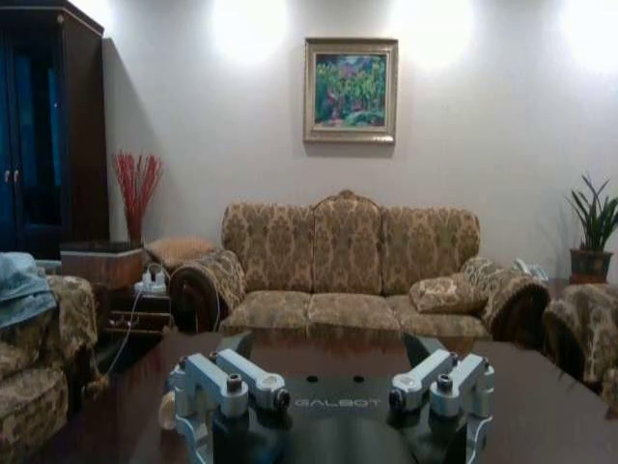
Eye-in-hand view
[request] From this vantage point, how far off is point column 422, row 138, in m? Leave out the unit.
[reply] 2.67
[request] What's the as-the-crow-flies distance from point column 422, row 138 to point column 134, row 168, in m? Leave out the unit.
[reply] 2.48
[request] closer to camera: point column 429, row 151 or point column 478, row 315?
[reply] point column 478, row 315
[request] Checking: how far is point column 113, row 256 from my camera right now, in m? Leave out the unit.
[reply] 2.02
[request] Estimate the extra distance from the camera to point column 525, row 216 compared with point column 73, row 406. Answer in m. Leave out the unit.
[reply] 1.28
